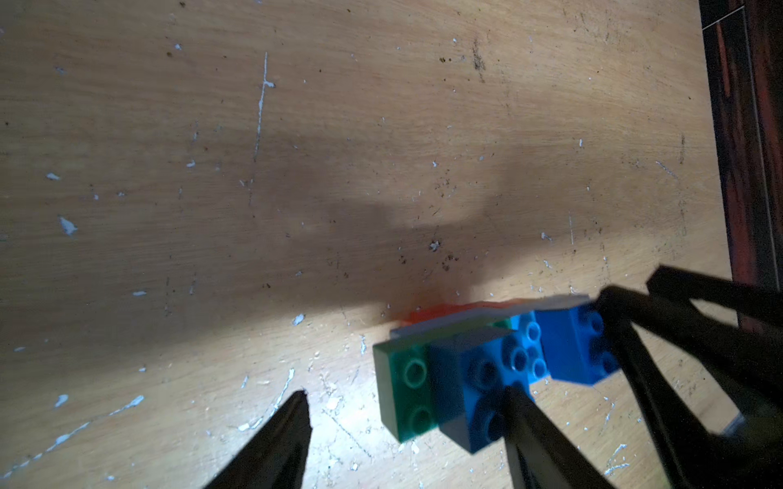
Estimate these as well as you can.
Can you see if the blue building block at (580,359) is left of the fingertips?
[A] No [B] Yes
A
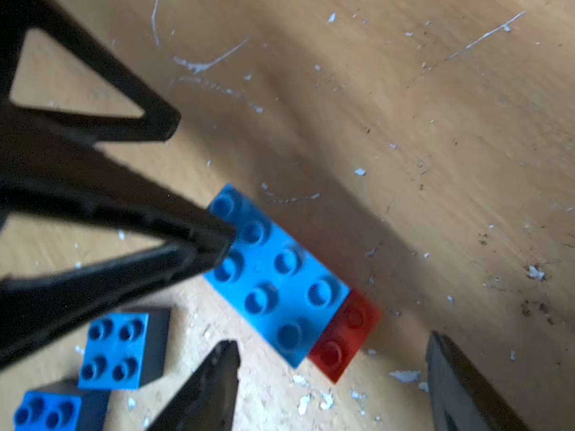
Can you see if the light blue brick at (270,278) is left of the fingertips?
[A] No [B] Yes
B
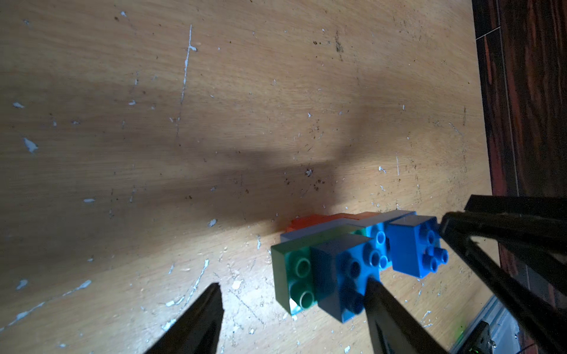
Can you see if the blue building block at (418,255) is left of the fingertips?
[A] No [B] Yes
A
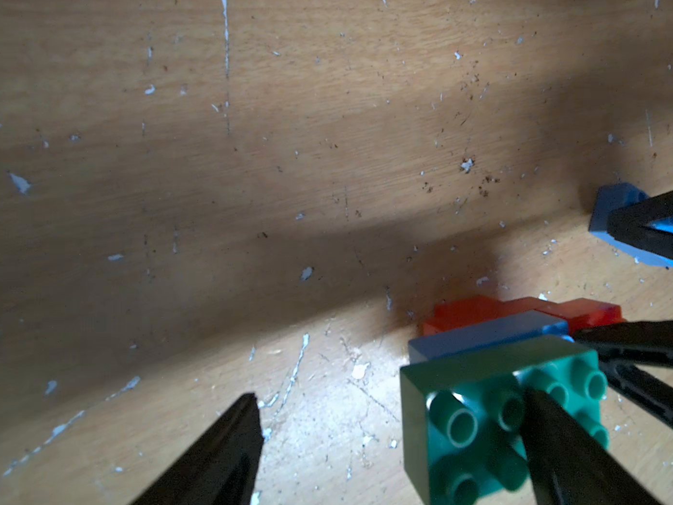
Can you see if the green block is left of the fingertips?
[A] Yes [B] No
B
